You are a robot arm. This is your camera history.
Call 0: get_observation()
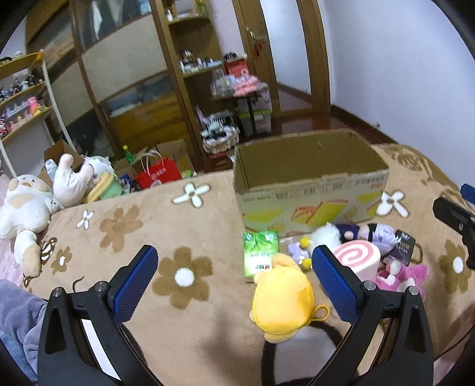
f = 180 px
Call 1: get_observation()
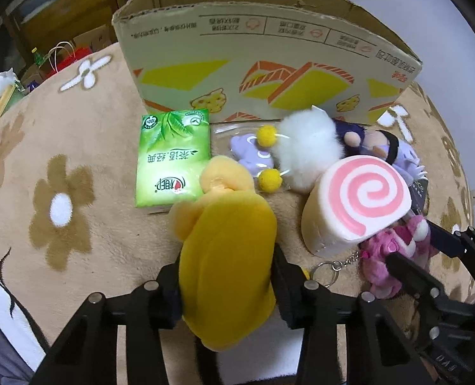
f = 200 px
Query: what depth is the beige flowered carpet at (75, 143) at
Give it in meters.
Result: ~0.15 metres
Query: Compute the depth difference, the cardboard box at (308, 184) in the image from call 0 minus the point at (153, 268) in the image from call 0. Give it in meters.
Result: ~0.12 metres
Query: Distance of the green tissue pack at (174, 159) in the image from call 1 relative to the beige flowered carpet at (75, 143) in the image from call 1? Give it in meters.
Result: ~0.13 metres
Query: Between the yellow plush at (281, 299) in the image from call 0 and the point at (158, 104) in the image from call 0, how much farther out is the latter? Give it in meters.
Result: ~1.00 metres
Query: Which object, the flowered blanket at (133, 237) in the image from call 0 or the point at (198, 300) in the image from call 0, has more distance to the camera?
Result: the flowered blanket at (133, 237) in the image from call 0
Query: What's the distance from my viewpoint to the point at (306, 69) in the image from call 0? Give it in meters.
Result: ~1.54 metres
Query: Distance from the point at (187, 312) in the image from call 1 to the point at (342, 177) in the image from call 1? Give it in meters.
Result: ~0.11 metres
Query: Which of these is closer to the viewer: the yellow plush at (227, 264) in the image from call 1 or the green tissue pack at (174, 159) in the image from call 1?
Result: the yellow plush
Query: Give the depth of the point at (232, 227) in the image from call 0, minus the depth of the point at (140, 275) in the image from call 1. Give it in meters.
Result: 0.21 metres
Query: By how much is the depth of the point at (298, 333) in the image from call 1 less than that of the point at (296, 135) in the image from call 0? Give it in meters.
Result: 0.20 metres
